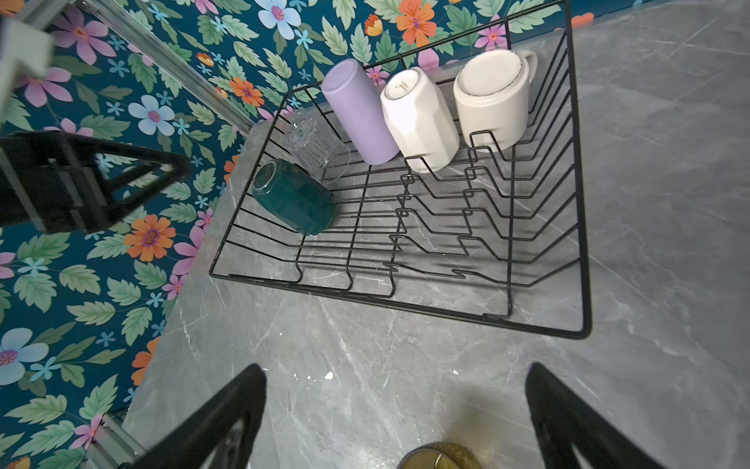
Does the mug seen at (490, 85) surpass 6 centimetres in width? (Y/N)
Y.
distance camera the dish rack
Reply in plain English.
The dish rack appears at a camera distance of 34.8 centimetres.
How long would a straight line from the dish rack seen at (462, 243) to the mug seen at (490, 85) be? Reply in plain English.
Measured in 3D, the distance from the dish rack seen at (462, 243) to the mug seen at (490, 85) is 17.6 centimetres.
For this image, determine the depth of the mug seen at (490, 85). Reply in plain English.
The estimated depth of the mug seen at (490, 85) from the camera is 28.9 centimetres.
